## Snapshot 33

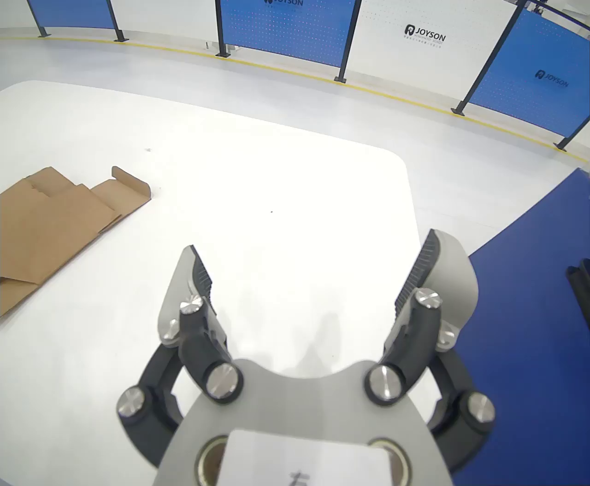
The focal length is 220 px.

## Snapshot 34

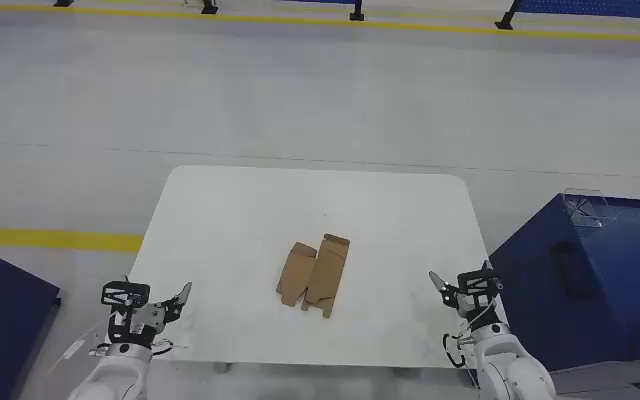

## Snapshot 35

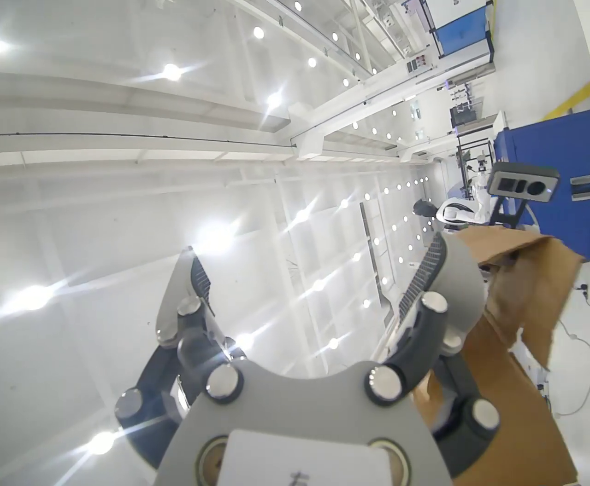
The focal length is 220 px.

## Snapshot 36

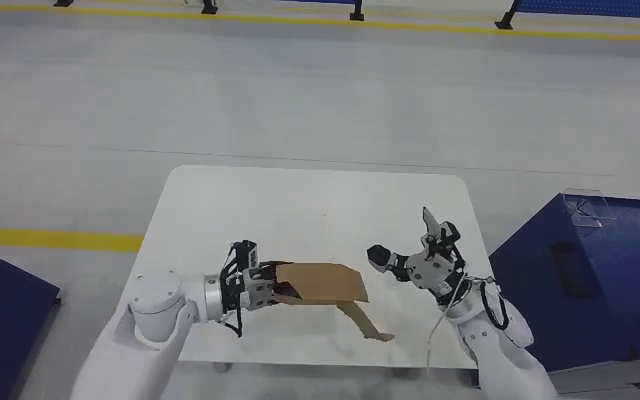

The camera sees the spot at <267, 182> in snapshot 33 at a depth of 0.37 meters.
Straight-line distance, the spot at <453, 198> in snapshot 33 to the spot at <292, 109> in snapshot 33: 1.61 meters.
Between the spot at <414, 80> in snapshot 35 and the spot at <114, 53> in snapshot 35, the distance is 5.28 meters.
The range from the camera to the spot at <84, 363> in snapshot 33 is 0.18 meters.
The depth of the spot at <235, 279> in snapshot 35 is 4.15 meters.
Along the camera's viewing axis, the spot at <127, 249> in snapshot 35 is 3.34 meters out.
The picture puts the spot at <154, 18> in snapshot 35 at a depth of 2.95 meters.
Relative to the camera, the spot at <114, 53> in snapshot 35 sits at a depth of 2.71 meters.
